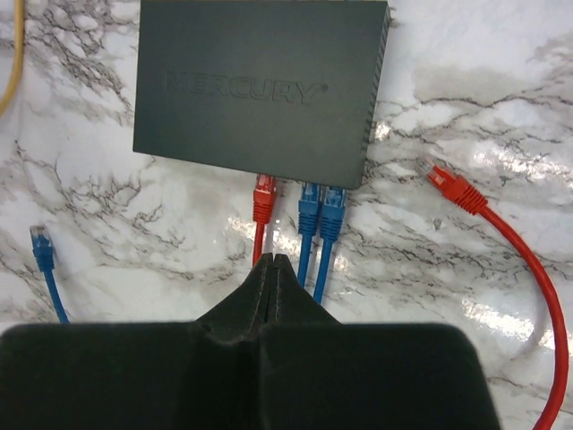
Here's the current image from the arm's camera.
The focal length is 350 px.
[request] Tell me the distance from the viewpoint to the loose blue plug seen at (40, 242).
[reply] 31.5 cm
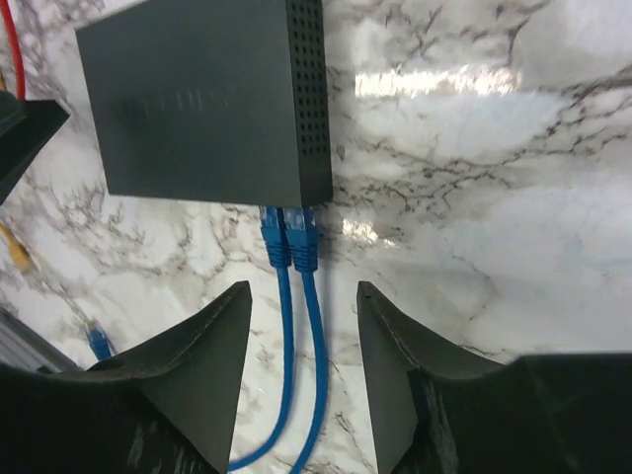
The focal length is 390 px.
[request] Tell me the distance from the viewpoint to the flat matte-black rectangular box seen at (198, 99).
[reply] 18.2 cm
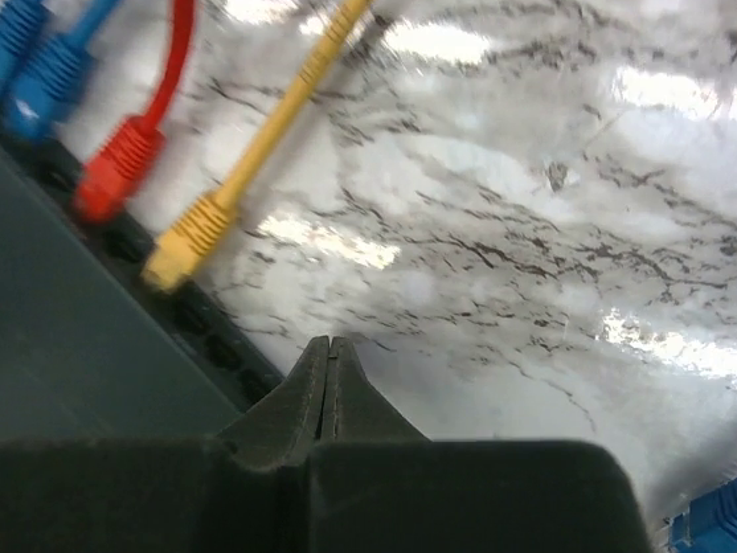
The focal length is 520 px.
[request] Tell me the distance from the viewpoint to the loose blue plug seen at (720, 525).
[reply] 12.2 cm
